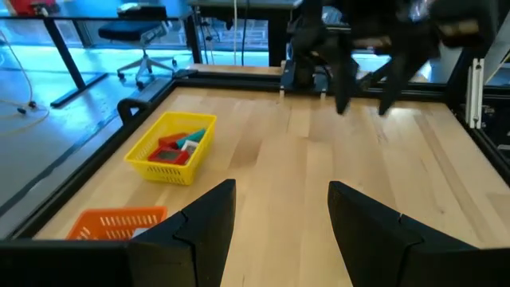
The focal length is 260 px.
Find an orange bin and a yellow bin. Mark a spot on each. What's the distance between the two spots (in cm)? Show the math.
Orange bin: pixel (103, 224), depth ≈ 34.5 cm
Yellow bin: pixel (176, 123), depth ≈ 53.4 cm
Offset in the image plane ≈ 15.8 cm
Depth offset = 53.4 - 34.5 = 18.9 cm
Total distance = sqrt(offset in the image plane^2 + depth offset^2) = sqrt(15.8^2 + 18.9^2) = 24.6 cm
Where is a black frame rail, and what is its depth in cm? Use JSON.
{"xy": [188, 78], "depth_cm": 76.2}
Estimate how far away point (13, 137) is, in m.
2.062
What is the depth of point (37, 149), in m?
1.936
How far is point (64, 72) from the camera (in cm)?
307.5
